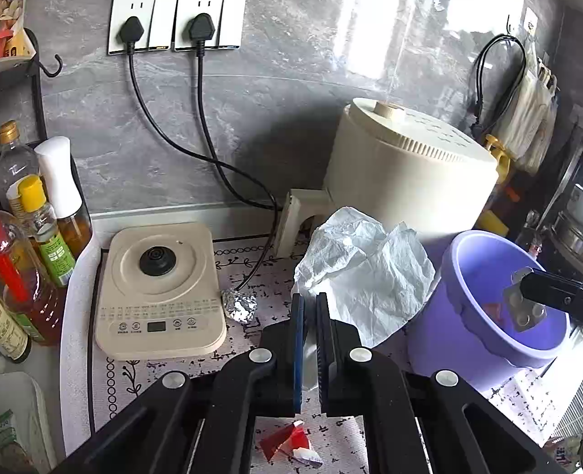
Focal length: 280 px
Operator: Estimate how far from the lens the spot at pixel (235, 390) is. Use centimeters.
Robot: 6.5
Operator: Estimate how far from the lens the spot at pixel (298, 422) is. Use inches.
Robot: 10.0
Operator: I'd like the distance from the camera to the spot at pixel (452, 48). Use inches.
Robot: 14.6
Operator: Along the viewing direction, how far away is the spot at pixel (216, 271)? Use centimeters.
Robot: 38.1
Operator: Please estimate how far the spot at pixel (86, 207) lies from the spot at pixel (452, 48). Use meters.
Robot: 0.688
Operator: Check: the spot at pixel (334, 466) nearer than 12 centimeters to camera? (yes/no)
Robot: No.
